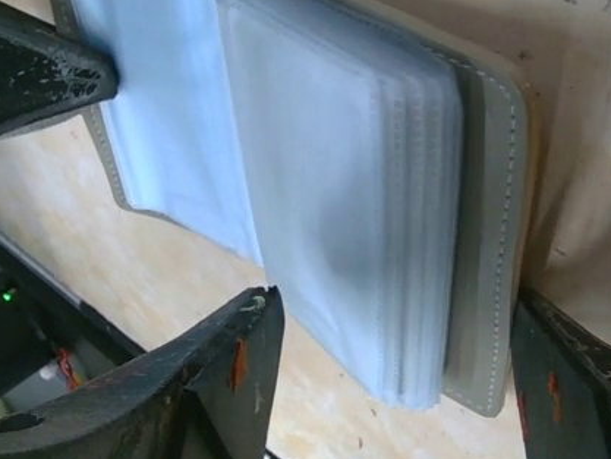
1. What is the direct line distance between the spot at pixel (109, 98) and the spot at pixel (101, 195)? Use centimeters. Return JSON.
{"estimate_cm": 9}
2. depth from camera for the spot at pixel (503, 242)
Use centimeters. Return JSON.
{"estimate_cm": 13}
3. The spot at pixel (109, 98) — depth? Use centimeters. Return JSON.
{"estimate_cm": 20}
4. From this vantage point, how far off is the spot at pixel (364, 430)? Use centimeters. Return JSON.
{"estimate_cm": 24}
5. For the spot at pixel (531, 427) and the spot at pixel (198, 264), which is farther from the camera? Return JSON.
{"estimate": "spot at pixel (198, 264)"}
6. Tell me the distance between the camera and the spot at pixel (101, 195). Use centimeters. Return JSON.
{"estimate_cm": 29}
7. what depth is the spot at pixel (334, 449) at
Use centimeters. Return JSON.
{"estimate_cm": 27}
